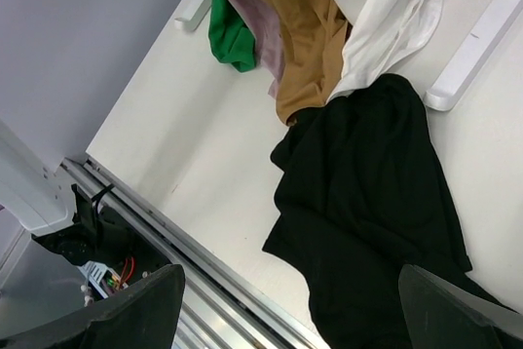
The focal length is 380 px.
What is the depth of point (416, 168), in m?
0.41
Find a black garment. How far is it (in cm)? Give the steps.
Pixel: (363, 198)
Opposite edges: (298, 269), (455, 211)
Size in pixels = sqrt((455 - 298)^2 + (269 - 211)^2) = 167 px
Physical size: about 18.9 cm
Depth = focal length * physical size / size in pixels = 380 * 18.9 / 167 = 43.0 cm
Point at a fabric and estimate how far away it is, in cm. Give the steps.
Pixel: (231, 39)
Opposite edges: (211, 13), (249, 69)
Size in pixels = sqrt((249 - 211)^2 + (69 - 13)^2) = 68 px
Physical size: about 11.3 cm
Depth = focal length * physical size / size in pixels = 380 * 11.3 / 68 = 63.1 cm
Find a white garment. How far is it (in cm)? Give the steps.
Pixel: (398, 19)
Opposite edges: (353, 27), (411, 53)
Size in pixels = sqrt((411 - 353)^2 + (53 - 27)^2) = 64 px
Physical size: about 8.3 cm
Depth = focal length * physical size / size in pixels = 380 * 8.3 / 64 = 49.3 cm
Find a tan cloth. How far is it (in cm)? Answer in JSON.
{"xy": [314, 26], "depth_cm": 52.0}
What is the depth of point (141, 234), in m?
0.61
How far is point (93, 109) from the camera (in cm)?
77.8
